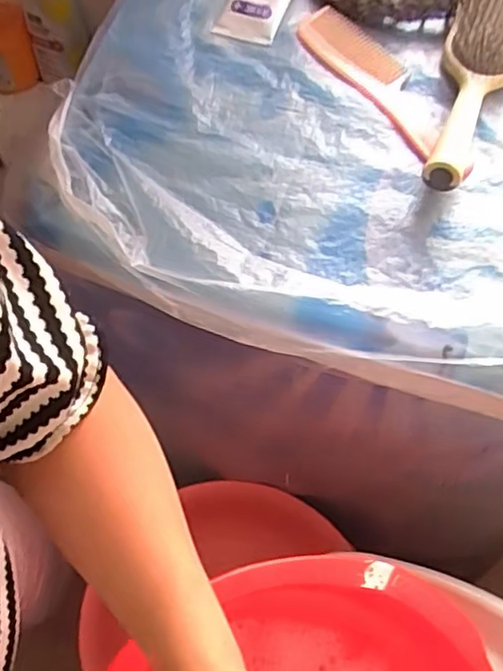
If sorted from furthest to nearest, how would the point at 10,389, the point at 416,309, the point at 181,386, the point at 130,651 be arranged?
the point at 181,386 > the point at 416,309 > the point at 130,651 > the point at 10,389

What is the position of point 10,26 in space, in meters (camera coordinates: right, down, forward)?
(-0.379, -0.470, 1.083)

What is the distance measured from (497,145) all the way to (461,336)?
0.17 m

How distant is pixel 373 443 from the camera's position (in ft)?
2.02

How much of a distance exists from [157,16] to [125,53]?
0.05m

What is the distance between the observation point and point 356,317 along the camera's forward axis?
1.662ft

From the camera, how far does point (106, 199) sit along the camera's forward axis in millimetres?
566

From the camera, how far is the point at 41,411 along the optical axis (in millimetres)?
301

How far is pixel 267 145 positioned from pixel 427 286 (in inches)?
7.20

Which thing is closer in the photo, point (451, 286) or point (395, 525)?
point (451, 286)

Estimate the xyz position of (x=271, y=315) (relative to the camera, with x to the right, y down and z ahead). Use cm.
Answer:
(1.6, -1.1, 52.3)

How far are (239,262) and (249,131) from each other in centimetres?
12.6

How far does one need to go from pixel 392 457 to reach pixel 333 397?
11.3 centimetres

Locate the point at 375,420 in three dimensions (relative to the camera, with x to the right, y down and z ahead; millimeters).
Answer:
(113, 81, 575)

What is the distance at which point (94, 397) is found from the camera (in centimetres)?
33.6

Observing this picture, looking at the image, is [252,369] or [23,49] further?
[23,49]

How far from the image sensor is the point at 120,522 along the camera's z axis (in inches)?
12.20

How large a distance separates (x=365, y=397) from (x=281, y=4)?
37.5 centimetres

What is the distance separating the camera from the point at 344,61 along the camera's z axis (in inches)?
23.63

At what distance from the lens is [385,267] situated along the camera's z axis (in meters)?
0.53

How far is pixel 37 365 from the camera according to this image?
0.921 ft

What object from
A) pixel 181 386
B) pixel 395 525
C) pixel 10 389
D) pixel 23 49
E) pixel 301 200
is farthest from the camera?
pixel 23 49

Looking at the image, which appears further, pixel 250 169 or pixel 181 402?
pixel 181 402
